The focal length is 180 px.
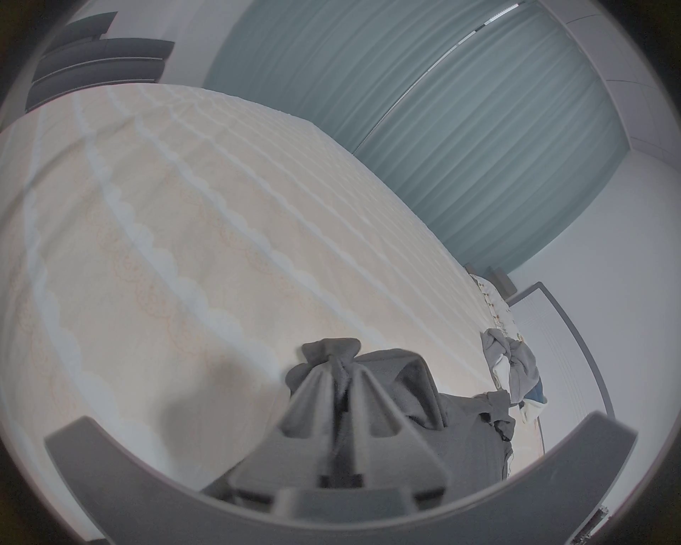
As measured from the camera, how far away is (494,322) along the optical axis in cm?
79.5

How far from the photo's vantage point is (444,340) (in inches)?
10.14

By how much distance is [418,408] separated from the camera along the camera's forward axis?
0.405 ft

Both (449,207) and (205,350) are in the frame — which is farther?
(449,207)

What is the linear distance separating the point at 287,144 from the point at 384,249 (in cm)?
31.2

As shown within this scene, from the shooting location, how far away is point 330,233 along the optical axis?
23.0 centimetres

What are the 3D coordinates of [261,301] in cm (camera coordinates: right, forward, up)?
(-5.5, 12.3, -2.1)

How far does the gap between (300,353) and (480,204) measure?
1568mm

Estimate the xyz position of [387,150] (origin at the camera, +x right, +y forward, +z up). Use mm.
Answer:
(323, 1103, 829)

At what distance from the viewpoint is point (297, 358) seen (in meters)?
0.11

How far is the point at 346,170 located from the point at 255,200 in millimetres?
445

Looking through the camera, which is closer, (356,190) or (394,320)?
(394,320)

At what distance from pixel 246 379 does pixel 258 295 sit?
0.06 metres

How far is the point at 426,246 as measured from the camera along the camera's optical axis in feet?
2.00

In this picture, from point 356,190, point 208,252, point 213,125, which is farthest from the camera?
point 356,190

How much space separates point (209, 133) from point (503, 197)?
65.98 inches

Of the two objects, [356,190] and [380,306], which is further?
[356,190]

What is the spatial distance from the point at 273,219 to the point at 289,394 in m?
0.16

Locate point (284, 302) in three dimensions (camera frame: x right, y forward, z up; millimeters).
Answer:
(-42, 134, -23)

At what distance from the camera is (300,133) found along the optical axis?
514mm

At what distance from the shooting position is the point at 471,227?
1.23 m

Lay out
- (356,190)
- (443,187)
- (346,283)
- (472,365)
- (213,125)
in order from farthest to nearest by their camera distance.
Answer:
1. (443,187)
2. (356,190)
3. (472,365)
4. (213,125)
5. (346,283)

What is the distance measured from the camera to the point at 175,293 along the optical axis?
0.281ft
